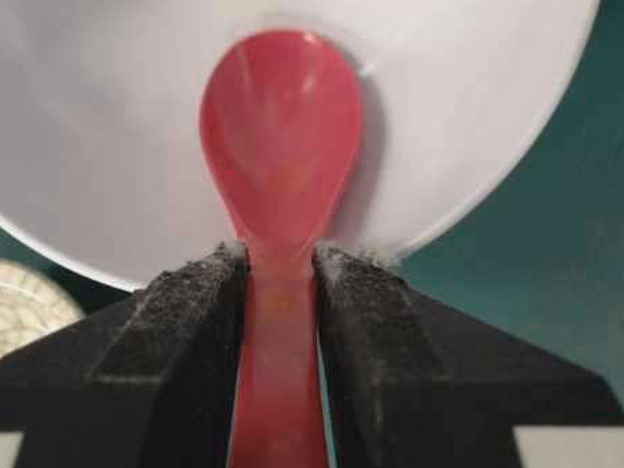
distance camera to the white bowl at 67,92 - 8.9 inches
